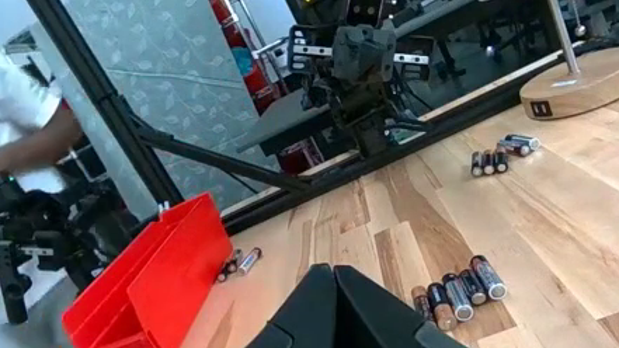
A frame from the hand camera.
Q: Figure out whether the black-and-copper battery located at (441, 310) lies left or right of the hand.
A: It's right for the black-and-copper battery located at (441, 310).
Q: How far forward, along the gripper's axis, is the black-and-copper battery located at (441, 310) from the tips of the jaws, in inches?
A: 8.3 in in the pointing direction.
